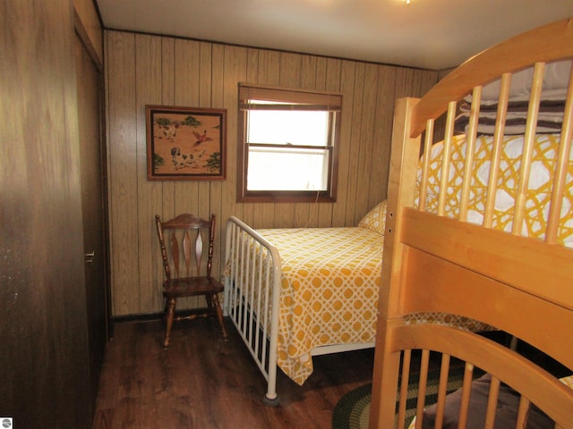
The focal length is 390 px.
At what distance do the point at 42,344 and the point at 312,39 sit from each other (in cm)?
291

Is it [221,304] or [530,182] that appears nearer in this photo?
[530,182]

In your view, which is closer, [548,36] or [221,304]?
[548,36]

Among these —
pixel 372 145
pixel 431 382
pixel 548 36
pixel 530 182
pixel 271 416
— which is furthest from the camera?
pixel 372 145

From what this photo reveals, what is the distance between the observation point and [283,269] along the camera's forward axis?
7.73ft

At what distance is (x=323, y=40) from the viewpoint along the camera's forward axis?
3.09 metres

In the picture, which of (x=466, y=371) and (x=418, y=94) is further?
(x=418, y=94)

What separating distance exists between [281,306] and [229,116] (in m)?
1.80

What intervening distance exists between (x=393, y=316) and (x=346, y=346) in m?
1.30

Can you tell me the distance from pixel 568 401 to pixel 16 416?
3.26 ft

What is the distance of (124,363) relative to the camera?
266 cm

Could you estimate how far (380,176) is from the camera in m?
3.96

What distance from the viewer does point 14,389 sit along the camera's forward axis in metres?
0.64

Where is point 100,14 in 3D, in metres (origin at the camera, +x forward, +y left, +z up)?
(2.66, 1.27, 1.37)

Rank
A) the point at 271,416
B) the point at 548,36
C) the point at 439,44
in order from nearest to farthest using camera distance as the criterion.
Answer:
the point at 548,36 → the point at 271,416 → the point at 439,44

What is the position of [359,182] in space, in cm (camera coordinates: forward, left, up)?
(389, -73, 32)

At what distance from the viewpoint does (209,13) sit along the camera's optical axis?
256cm

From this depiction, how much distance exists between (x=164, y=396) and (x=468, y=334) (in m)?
1.95

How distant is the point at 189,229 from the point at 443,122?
2711 mm

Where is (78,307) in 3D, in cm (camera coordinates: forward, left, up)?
(118, 63, -28)

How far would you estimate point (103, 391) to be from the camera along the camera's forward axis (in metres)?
2.34

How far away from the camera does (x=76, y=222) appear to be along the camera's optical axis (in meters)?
1.19

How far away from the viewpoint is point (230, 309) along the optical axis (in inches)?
132
